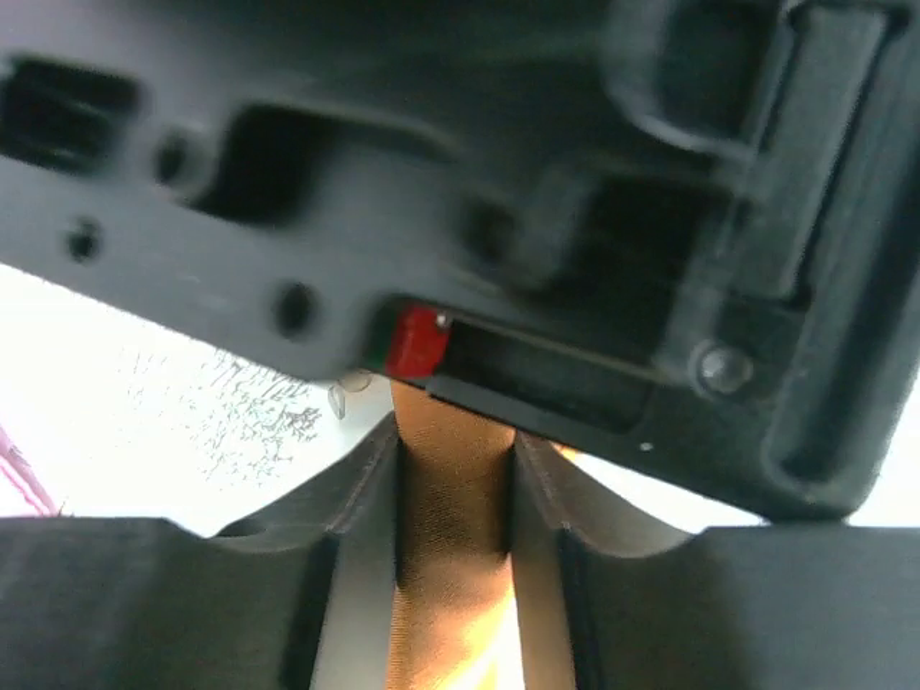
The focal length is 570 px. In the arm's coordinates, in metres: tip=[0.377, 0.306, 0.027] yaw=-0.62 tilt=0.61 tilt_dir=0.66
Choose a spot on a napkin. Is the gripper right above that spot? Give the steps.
Napkin: at (453, 489)
Where the gripper would land: (455, 424)
Gap right in the picture ≈ -0.007 m
Gap up in the picture ≈ -0.001 m
Picture right, in the arm's axes = (cos(yaw), sin(yaw)) = (cos(-0.62), sin(-0.62)) = (0.814, -0.581)
Picture up, in the arm's axes = (-sin(yaw), cos(yaw)) = (0.581, 0.814)
Move = gap right * picture right + gap up * picture up = -0.007 * (0.814, -0.581) + (-0.001) * (0.581, 0.814) = (-0.006, 0.003) m
Goal = tip + move = (0.377, 0.306) + (-0.006, 0.003) = (0.371, 0.309) m
Length of the move = sqrt((-0.006)^2 + 0.003^2) = 0.007 m
Lined up (within 0.02 m)? 0.007 < 0.02, so yes
